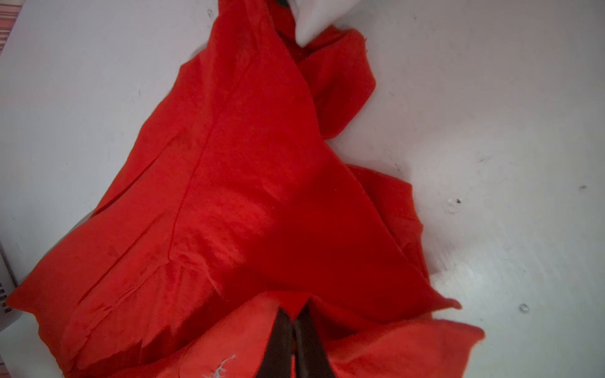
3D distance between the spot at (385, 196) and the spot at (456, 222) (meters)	0.047
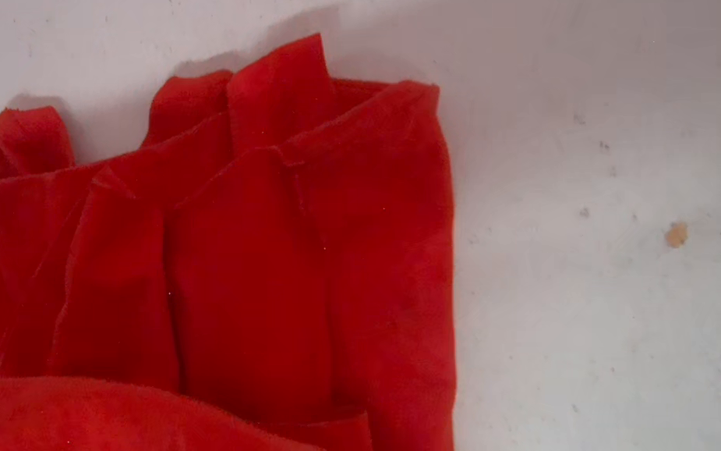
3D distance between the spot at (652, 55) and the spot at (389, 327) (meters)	0.125
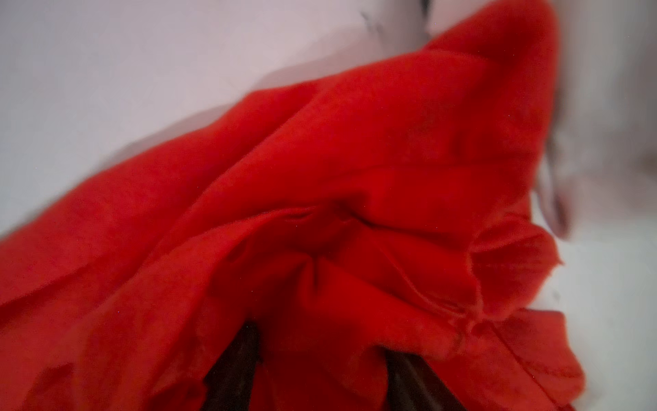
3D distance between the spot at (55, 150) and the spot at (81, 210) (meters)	0.033
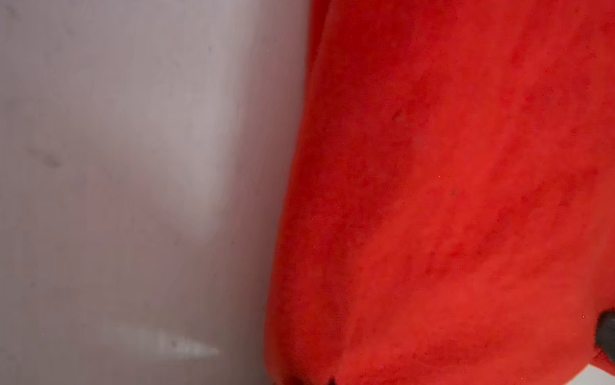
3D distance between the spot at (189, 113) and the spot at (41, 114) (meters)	0.024
